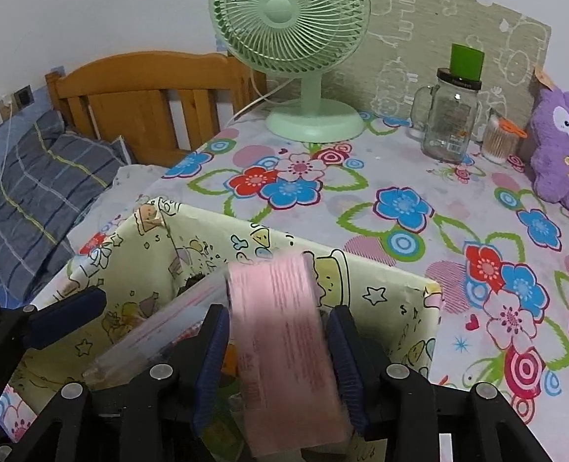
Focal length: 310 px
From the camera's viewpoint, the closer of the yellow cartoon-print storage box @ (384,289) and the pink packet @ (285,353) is the pink packet.
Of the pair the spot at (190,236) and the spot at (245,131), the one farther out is the spot at (245,131).
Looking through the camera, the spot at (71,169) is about 72.0 cm away.
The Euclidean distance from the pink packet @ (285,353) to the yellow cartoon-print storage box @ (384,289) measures 7.0 cm.
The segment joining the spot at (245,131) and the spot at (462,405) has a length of 50.2 cm.
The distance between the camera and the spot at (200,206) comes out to 35.0 cm.
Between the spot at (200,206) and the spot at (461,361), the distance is 31.6 cm.
